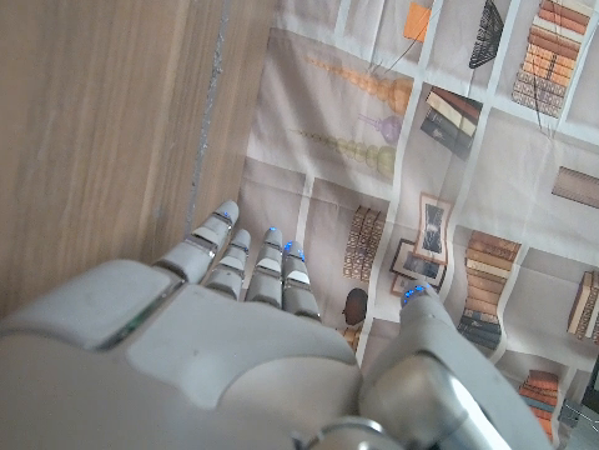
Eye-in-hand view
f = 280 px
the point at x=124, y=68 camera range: 12cm
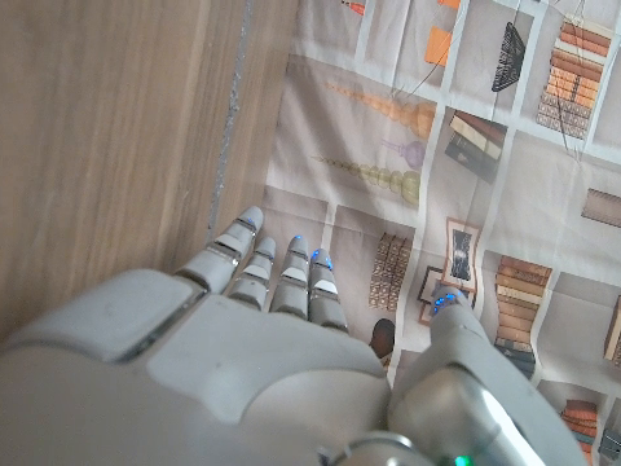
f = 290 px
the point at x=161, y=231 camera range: 16cm
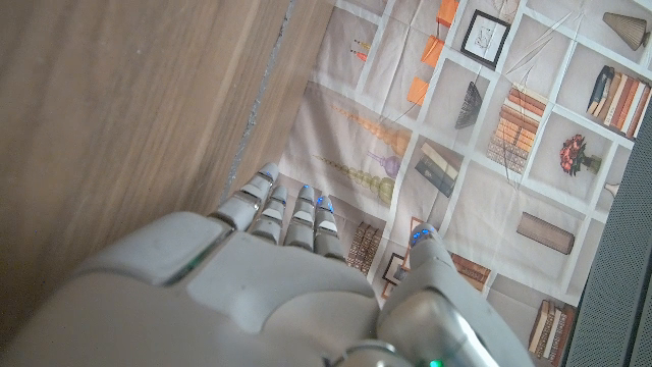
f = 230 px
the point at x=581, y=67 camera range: 55cm
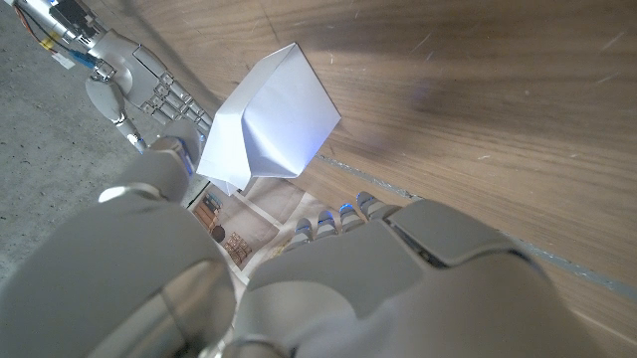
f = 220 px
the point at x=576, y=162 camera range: 12cm
